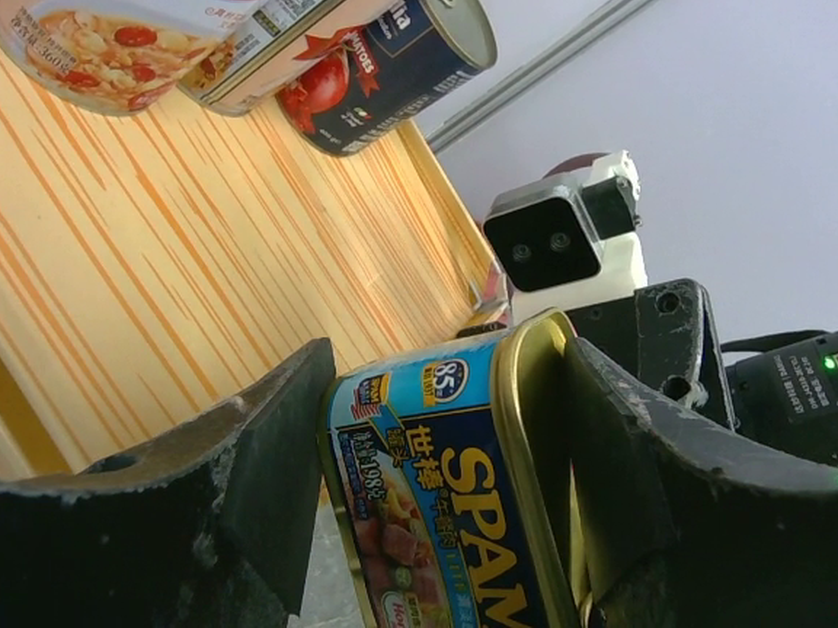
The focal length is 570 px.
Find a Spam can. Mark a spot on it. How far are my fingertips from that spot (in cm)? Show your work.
Where the fingertips would meet: at (446, 351), depth ≈ 14.9 cm
Spam can: at (444, 457), depth ≈ 10.9 cm
Ahead = object depth - fingertip depth = 10.9 - 14.9 = -4.0 cm
Right of the fingertips ≈ 0.0 cm
Down from the fingertips ≈ 1.5 cm
Distance = sqrt(ahead^2 + right^2 + down^2) = sqrt((-4.0)^2 + 0.0^2 + 1.5^2) = 4.3 cm
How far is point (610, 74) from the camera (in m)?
0.91
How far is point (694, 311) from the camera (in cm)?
18.1
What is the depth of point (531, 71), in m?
0.96
